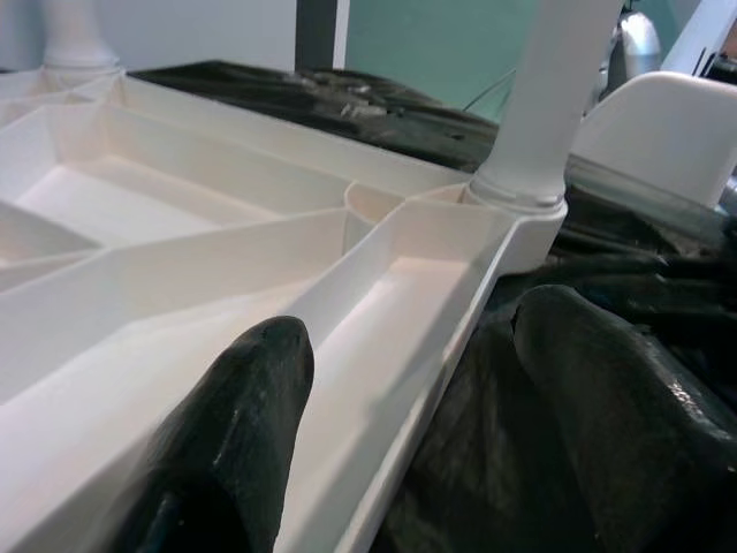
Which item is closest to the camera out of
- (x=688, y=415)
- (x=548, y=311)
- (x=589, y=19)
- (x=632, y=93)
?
(x=688, y=415)

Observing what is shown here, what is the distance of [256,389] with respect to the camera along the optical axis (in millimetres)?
70

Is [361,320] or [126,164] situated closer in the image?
[361,320]

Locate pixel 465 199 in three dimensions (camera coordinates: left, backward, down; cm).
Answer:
(-5.2, -26.4, -4.2)

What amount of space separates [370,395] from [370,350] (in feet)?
0.077

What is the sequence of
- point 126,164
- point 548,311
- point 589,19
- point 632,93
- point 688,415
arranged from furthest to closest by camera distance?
point 632,93 → point 126,164 → point 589,19 → point 548,311 → point 688,415

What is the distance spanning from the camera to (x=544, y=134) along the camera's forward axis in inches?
9.46

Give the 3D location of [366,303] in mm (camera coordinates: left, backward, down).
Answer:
(3, -211, 13)

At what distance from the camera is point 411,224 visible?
24.4cm

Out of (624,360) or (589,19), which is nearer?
(624,360)

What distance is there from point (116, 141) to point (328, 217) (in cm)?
17.7

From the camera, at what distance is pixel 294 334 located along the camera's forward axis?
3.65 inches

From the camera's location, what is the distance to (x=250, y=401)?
0.222ft

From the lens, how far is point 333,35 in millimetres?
796

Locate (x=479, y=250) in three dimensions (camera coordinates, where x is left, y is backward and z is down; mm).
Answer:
(-56, -249, -13)

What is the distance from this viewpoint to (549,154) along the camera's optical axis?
242 millimetres

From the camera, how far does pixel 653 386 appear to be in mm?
65

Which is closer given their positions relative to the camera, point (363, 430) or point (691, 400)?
point (691, 400)

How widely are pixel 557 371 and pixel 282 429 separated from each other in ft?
0.163

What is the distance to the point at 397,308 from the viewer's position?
0.696 ft

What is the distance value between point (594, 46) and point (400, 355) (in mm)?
172

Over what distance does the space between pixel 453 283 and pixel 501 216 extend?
0.045 meters

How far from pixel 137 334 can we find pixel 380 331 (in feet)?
0.311
